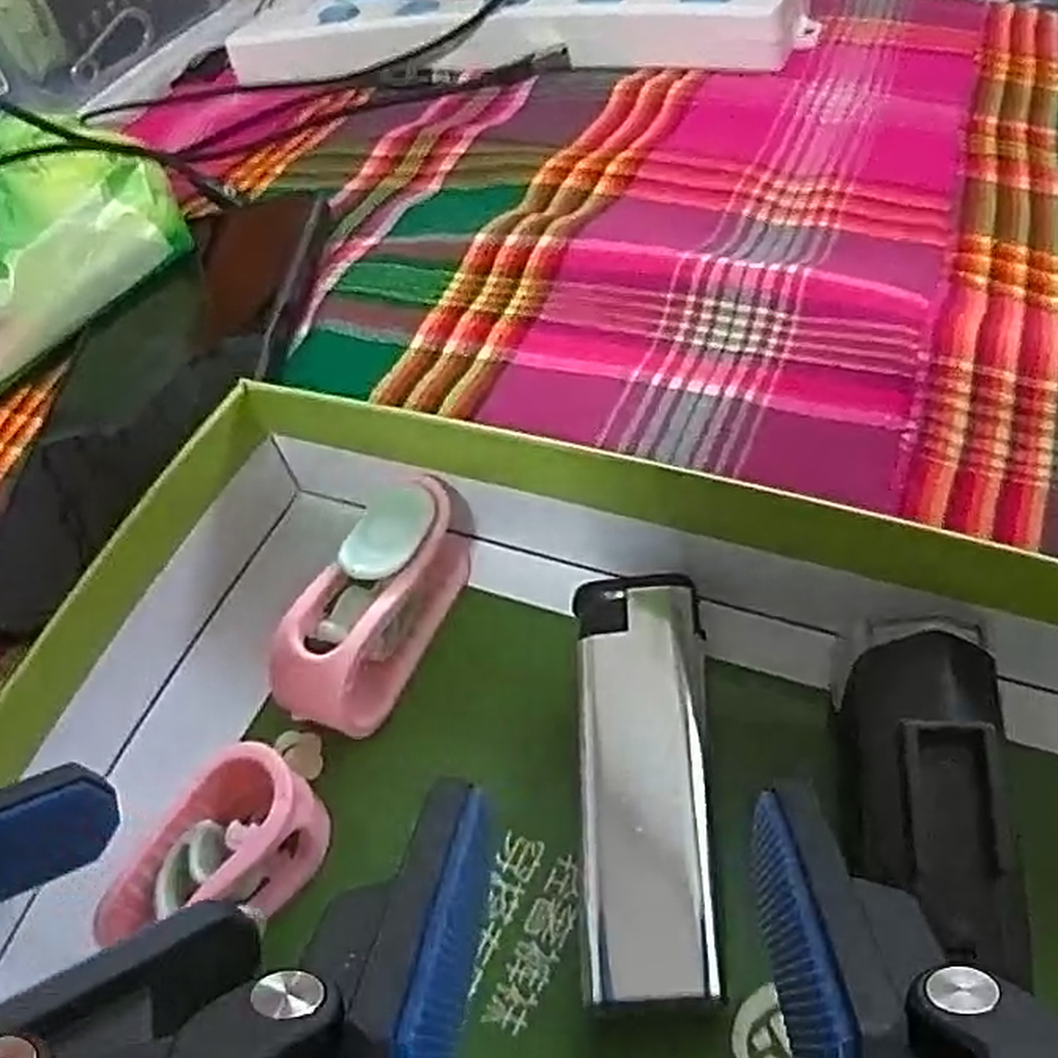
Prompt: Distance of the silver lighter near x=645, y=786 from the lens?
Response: Looks like 5.9 inches.

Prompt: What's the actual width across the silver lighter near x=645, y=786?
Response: My estimate is 0.8 inches.

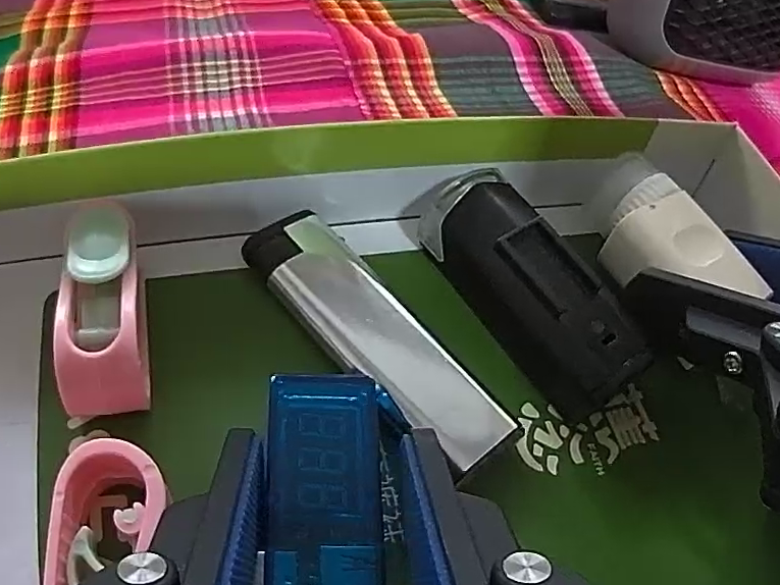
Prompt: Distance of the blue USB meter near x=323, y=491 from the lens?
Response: Looks like 4.3 inches.

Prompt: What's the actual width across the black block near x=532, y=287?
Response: My estimate is 1.1 inches.

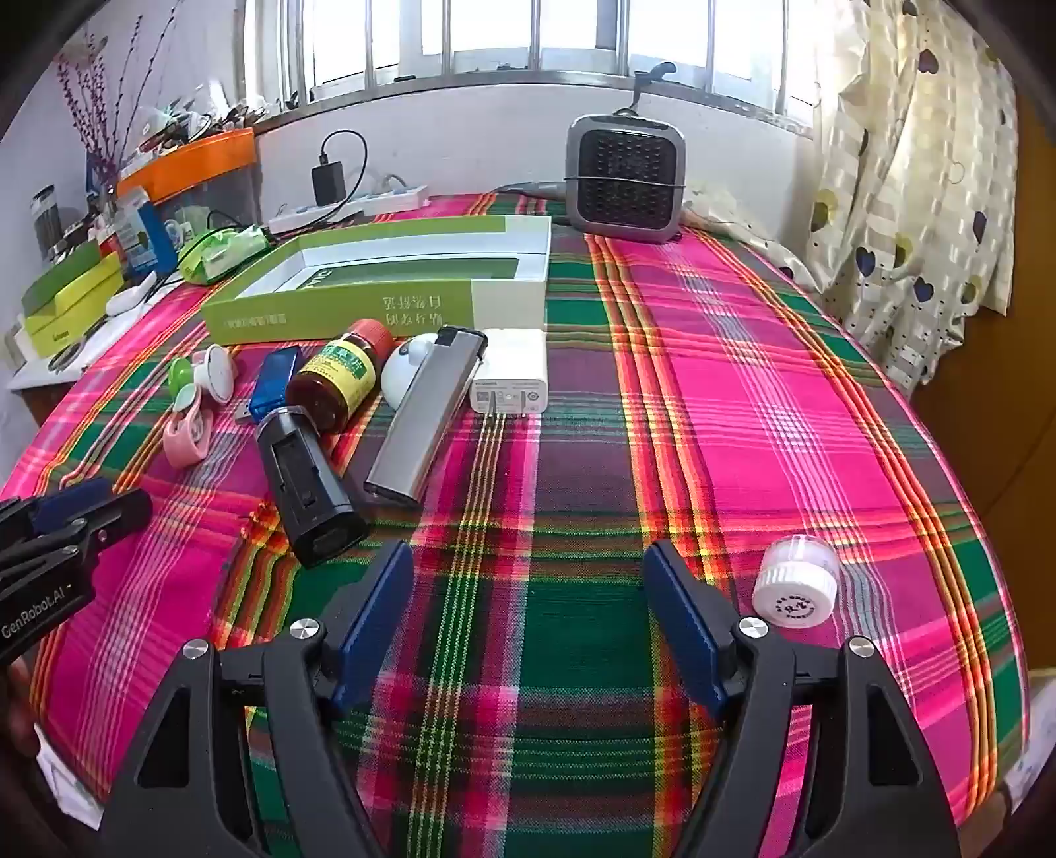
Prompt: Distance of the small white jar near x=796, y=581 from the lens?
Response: Looks like 3.5 inches.

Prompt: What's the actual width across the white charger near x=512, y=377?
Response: My estimate is 1.2 inches.

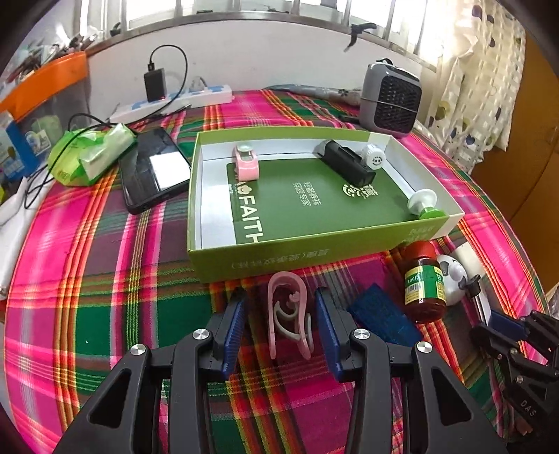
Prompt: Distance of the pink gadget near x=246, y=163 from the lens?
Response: Looks like 6.9 inches.

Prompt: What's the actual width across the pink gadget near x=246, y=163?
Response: My estimate is 0.8 inches.

